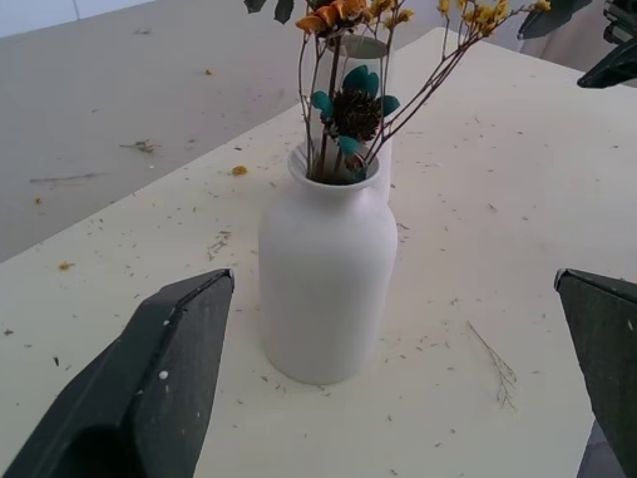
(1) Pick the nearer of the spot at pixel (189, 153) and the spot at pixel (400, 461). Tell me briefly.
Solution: The spot at pixel (400, 461), it seems.
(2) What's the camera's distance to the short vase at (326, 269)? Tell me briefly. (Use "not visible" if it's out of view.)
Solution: Estimated at 24.3 centimetres.
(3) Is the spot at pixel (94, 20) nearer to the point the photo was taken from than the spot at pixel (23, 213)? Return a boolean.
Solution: False
